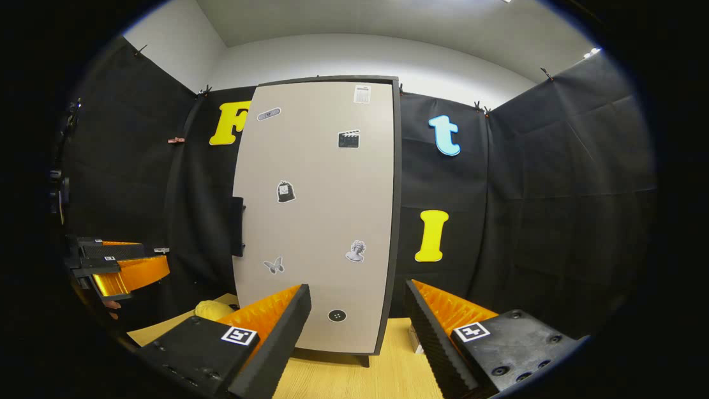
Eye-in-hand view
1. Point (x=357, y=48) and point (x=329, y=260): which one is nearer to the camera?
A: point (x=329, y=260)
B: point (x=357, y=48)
A
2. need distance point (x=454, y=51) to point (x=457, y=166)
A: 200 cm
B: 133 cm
B
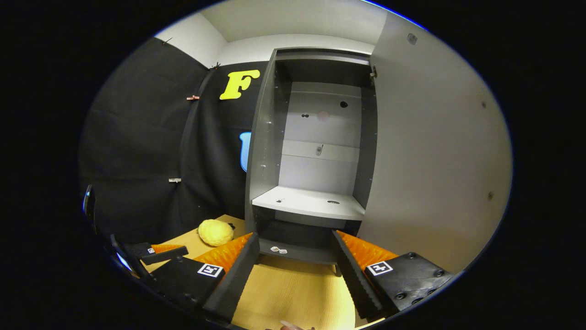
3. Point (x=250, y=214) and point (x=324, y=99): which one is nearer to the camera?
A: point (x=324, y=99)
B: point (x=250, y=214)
B
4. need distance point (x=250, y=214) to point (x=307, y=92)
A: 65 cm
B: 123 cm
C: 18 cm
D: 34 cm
A
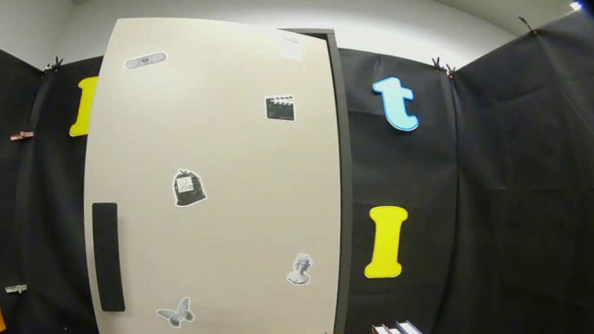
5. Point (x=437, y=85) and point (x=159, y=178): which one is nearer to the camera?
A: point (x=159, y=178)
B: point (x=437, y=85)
A
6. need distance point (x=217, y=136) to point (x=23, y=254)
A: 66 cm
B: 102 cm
B
